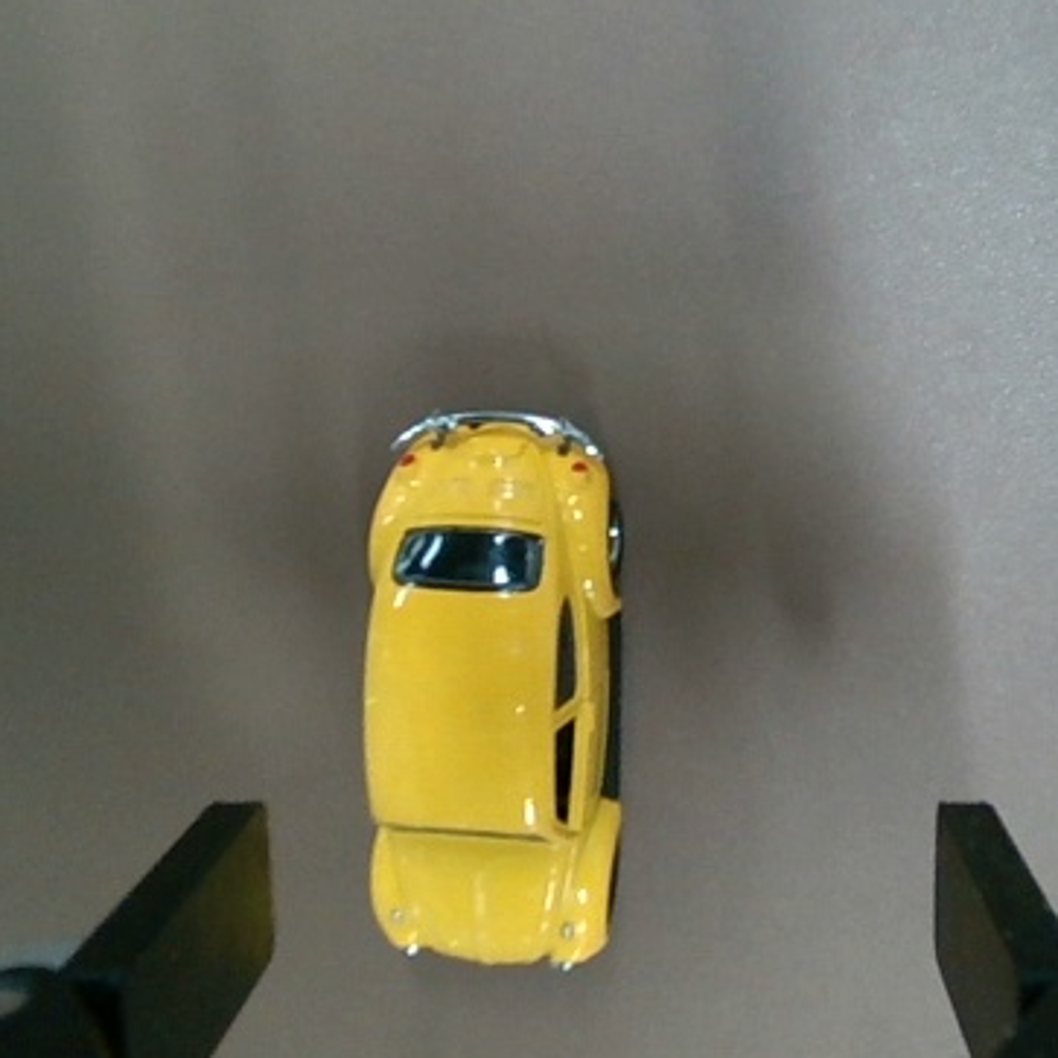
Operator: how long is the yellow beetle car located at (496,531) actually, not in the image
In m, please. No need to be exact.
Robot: 0.10
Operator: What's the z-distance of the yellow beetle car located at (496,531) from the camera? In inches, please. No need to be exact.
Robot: 8
